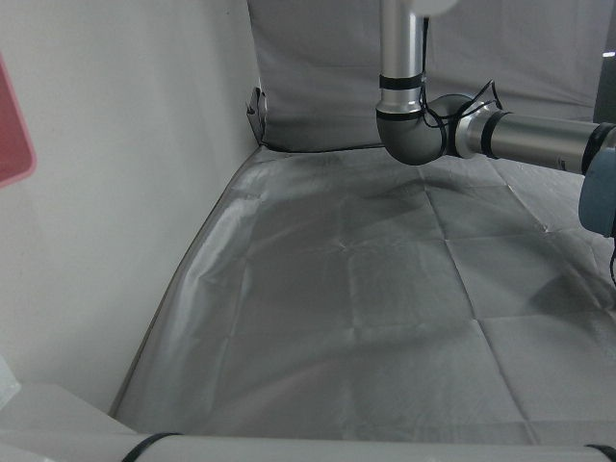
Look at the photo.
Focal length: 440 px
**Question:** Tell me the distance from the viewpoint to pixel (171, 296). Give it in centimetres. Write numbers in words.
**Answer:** sixty-nine centimetres

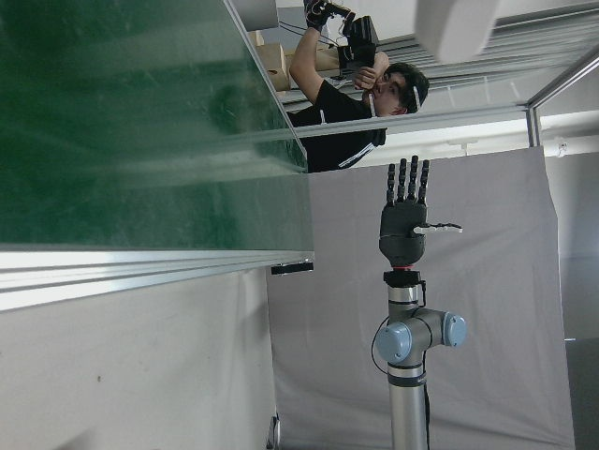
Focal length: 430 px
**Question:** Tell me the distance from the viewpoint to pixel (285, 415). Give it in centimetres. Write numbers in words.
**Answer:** one hundred forty centimetres

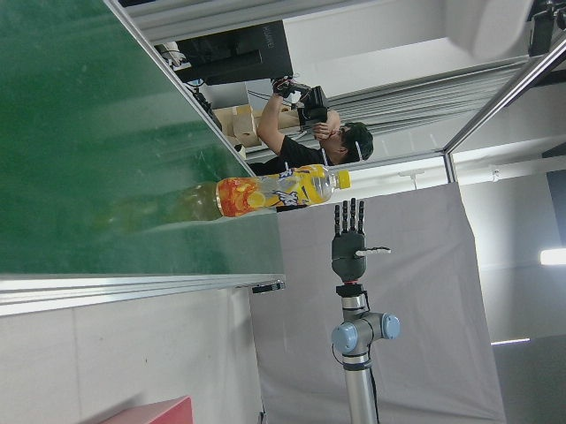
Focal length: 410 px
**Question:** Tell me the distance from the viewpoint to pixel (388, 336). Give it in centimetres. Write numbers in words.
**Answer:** one hundred twenty-one centimetres

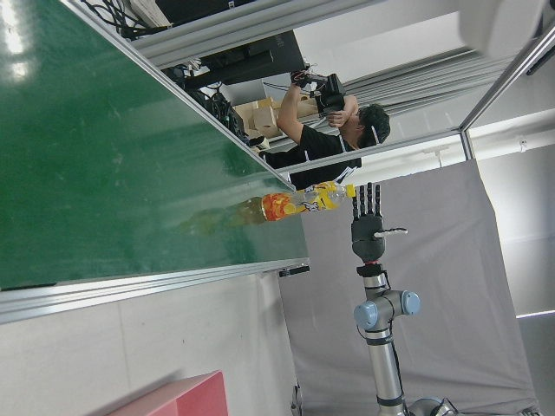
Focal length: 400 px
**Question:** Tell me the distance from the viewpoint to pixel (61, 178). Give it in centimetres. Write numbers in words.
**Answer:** thirty centimetres

